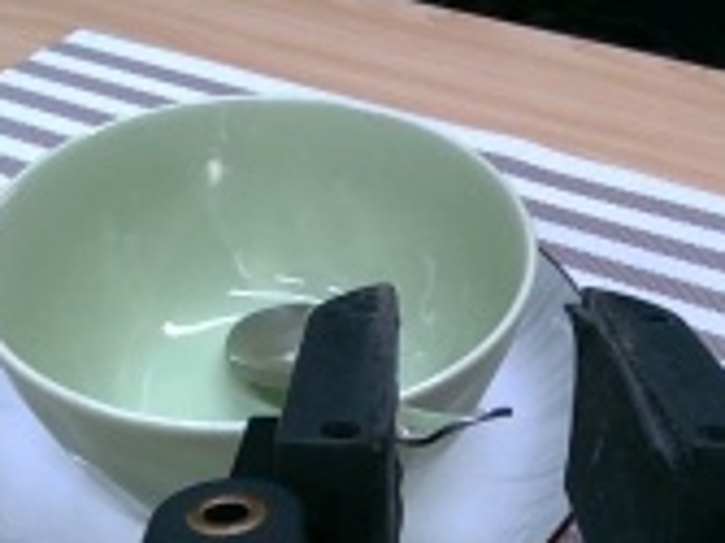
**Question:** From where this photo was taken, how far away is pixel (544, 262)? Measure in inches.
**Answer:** Depth: 10.5 in.

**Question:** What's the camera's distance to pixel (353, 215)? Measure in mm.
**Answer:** Close to 257 mm.

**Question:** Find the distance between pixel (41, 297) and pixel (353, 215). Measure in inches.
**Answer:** Close to 3.3 in.

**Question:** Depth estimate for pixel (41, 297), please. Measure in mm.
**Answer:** Estimated at 220 mm.

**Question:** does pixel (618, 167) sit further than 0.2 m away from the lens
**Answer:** yes

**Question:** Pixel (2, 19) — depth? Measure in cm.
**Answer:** Somewhere near 48.0 cm.

